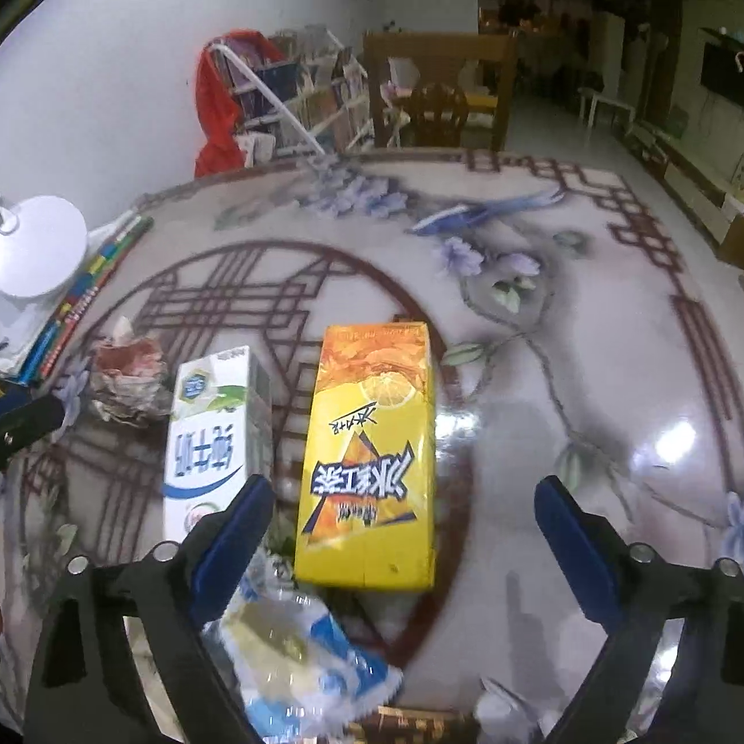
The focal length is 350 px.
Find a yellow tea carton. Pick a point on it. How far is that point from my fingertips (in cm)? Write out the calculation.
Where the fingertips would meet: at (407, 482), depth ≈ 12.9 cm
Yellow tea carton: at (370, 452), depth ≈ 15.0 cm
Forward = object depth - fingertip depth = 15.0 - 12.9 = 2.1 cm
Right of the fingertips ≈ -1.6 cm
Down from the fingertips ≈ -0.7 cm
Distance = √(forward² + right² + down²) = √(2.1² + (-1.6)² + (-0.7)²) = 2.7 cm
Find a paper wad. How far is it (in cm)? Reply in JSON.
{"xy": [127, 381], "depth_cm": 17.5}
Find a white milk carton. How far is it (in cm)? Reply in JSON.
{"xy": [216, 435], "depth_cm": 15.8}
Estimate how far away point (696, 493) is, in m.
0.156
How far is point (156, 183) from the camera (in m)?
0.561
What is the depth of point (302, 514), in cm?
13.7
